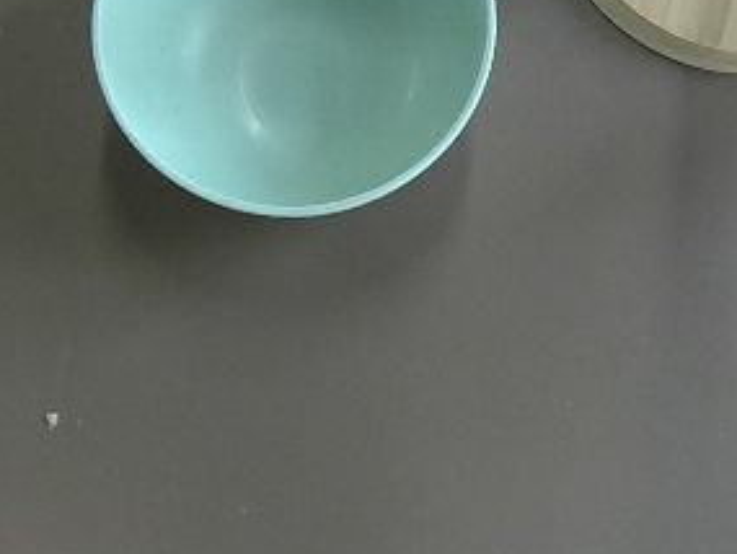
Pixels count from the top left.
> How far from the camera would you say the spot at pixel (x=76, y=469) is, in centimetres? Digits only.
43.9
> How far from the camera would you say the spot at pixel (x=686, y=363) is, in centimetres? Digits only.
43.0
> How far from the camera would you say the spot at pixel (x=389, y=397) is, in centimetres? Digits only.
43.5
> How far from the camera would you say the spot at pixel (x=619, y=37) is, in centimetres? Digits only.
45.2
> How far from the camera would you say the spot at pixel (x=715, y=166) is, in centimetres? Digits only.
44.1
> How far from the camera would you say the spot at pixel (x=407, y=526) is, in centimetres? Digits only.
42.8
